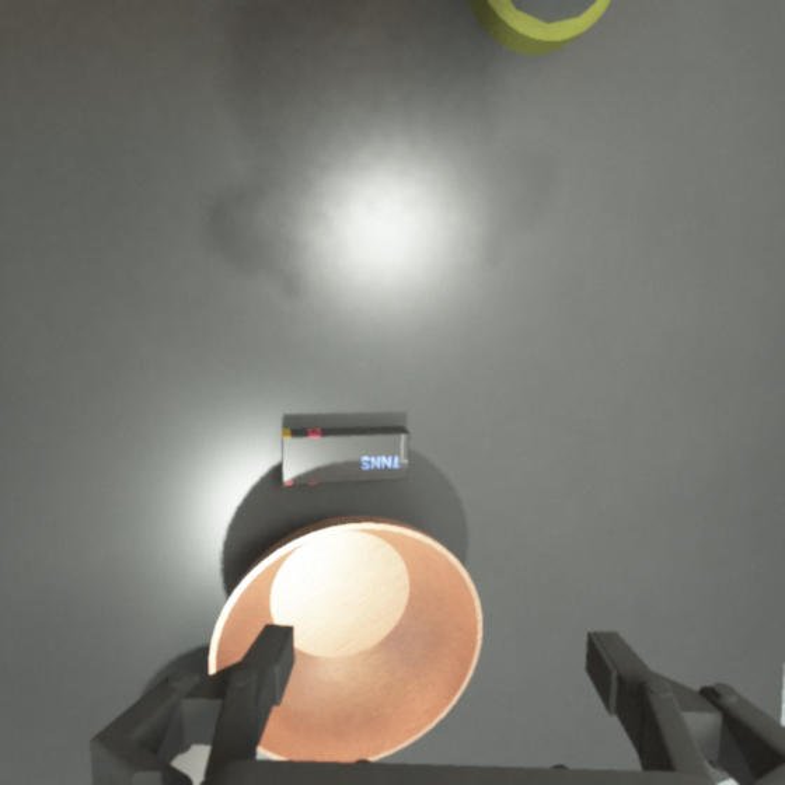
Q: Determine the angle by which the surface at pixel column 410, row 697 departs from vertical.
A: 24°.
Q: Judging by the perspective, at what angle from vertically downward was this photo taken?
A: 17°.
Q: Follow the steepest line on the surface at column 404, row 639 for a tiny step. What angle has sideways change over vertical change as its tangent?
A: 40°.
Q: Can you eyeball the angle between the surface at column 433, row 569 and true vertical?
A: 33°.
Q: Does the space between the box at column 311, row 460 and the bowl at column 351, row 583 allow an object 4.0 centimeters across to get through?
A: No.
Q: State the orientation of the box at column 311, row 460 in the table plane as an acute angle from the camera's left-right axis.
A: 2°.
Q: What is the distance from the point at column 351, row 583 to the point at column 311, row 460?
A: 9.4 centimeters.
